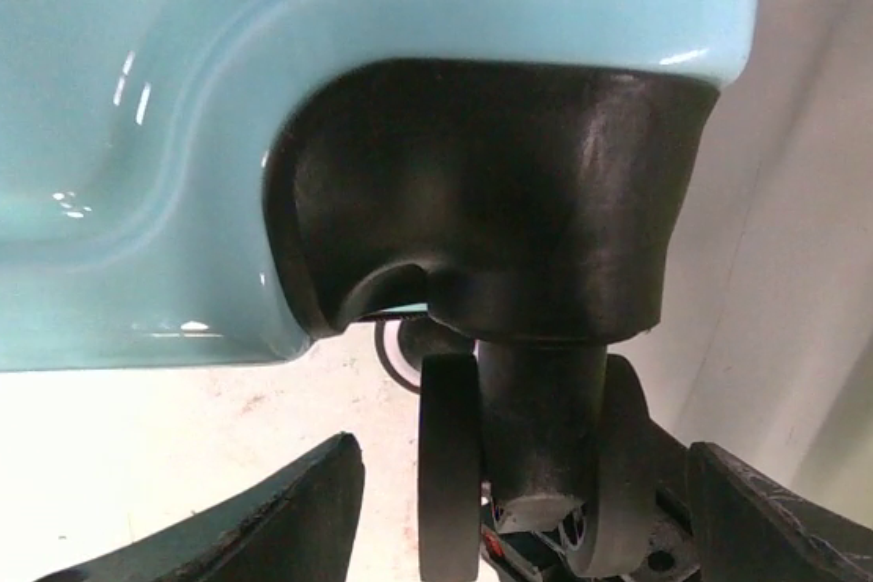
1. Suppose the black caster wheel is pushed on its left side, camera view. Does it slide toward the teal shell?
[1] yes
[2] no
[2] no
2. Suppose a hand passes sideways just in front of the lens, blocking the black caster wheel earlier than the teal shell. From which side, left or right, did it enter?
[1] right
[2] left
[1] right
